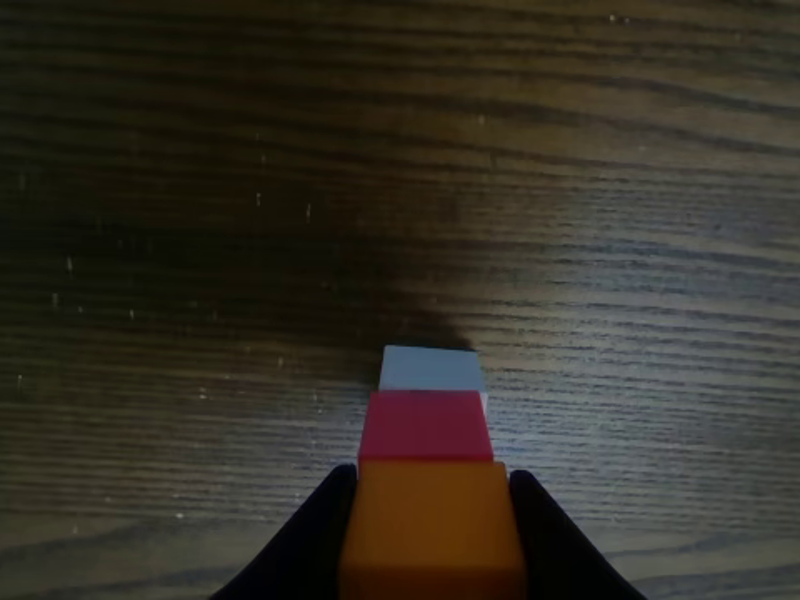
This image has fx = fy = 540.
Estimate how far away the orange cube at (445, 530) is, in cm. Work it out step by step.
Actual size ≈ 2.5 cm
Edge pixels: (347, 530), (515, 530)
Size in the image = 515 - 347 = 168 px
Distance from the camera = focal length · actual size / size in the image = 540 · 2.5 / 168 = 8.0 cm
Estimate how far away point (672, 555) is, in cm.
17.1
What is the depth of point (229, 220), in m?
0.139
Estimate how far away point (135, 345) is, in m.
0.148
